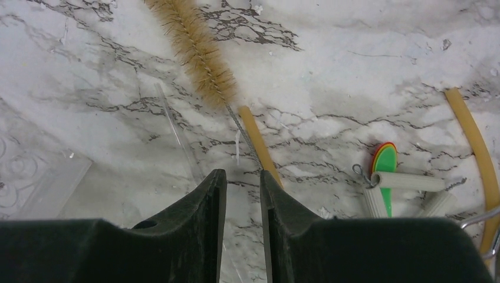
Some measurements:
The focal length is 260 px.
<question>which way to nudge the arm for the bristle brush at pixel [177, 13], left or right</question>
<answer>From the hand's current position, the bristle brush at pixel [177, 13] is to the left.</answer>
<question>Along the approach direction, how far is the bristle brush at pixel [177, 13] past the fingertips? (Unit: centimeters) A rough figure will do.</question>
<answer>Moving straight along its axis, the tool tip reaches the level of the bristle brush at pixel [177, 13] after 9 centimeters.</answer>
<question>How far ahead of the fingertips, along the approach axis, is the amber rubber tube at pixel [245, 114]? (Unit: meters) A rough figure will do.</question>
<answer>The axial distance from the jaws to the amber rubber tube at pixel [245, 114] is 0.04 meters.</answer>
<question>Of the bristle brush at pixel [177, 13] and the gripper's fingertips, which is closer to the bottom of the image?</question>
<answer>The gripper's fingertips are closer to the bottom edge than the bristle brush at pixel [177, 13].</answer>
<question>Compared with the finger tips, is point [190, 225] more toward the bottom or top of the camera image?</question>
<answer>Point [190, 225] is nearer the bottom of the camera image than the finger tips.</answer>
